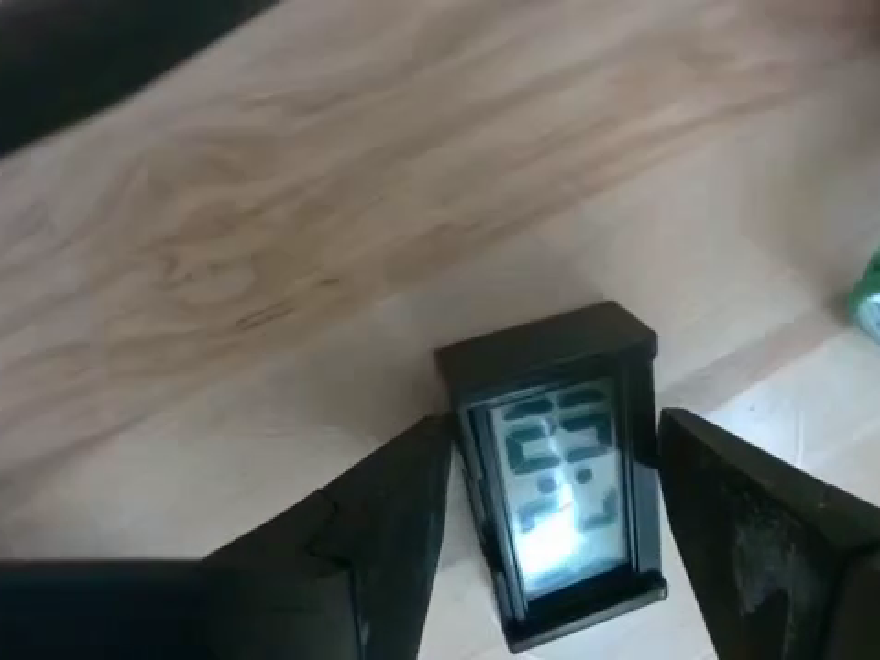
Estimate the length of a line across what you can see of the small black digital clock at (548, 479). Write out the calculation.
Real size ≈ 3.3 cm
Endpoints: (469, 498), (651, 456)
Size in pixels = sqrt((651 - 469)^2 + (498 - 456)^2) = 187 px
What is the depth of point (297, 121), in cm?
8.3
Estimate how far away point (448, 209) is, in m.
0.094
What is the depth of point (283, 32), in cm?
7.9
